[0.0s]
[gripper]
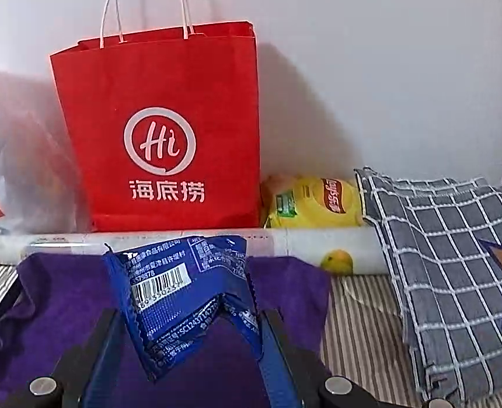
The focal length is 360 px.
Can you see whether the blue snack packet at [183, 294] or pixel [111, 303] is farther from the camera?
Pixel [111, 303].
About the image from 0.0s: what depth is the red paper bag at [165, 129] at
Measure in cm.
38.4 centimetres.
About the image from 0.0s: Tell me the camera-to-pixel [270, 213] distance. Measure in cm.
46.8 centimetres.
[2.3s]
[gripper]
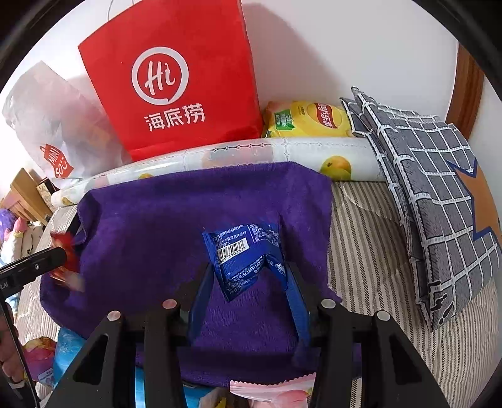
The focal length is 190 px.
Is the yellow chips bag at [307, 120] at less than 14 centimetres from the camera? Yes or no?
No.
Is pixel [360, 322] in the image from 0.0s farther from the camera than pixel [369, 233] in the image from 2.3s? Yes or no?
Yes.
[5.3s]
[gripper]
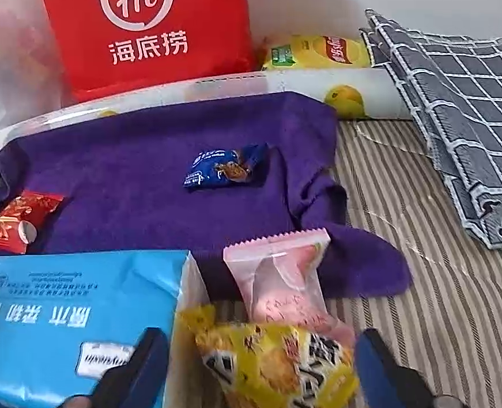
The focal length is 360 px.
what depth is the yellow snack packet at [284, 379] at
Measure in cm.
12.2 centimetres.
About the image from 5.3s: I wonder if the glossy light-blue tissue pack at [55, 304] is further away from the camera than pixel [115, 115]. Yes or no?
No.
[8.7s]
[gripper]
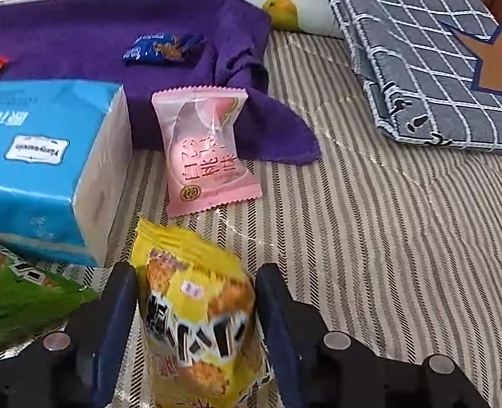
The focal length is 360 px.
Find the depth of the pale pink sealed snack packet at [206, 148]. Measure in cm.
19.1 centimetres.
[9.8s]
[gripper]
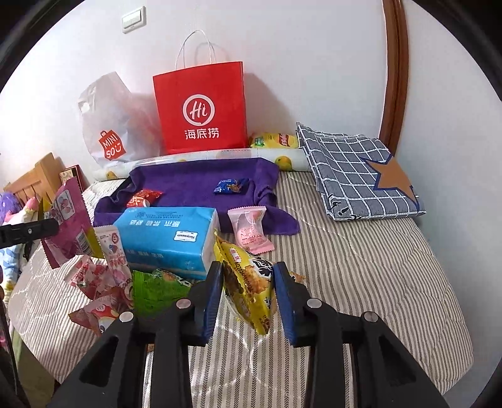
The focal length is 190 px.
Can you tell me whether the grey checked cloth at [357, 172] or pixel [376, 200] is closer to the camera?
Pixel [376, 200].
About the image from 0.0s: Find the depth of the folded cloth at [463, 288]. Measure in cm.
35.2 centimetres.
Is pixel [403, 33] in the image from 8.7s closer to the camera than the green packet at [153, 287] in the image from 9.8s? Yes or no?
No.
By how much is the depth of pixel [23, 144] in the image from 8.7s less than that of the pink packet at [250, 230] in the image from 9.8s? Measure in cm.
12.9 centimetres.
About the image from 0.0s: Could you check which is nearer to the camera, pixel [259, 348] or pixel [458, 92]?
Pixel [259, 348].
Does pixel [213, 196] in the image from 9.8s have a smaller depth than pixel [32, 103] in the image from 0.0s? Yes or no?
Yes.
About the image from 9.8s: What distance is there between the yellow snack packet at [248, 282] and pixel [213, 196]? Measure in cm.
28.5 centimetres.
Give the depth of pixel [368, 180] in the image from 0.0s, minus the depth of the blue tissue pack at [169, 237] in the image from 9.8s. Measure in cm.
21.6 centimetres.
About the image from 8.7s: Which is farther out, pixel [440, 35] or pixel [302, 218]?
Pixel [440, 35].
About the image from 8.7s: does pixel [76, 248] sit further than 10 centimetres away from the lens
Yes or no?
Yes.
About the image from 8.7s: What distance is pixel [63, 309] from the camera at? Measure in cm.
13.7 centimetres.
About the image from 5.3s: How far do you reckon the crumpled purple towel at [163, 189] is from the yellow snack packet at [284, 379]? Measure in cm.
20.2 centimetres.
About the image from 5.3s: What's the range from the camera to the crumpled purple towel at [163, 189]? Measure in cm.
28.8 centimetres.
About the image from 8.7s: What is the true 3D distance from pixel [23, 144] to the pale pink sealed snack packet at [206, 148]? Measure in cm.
9.5 centimetres.
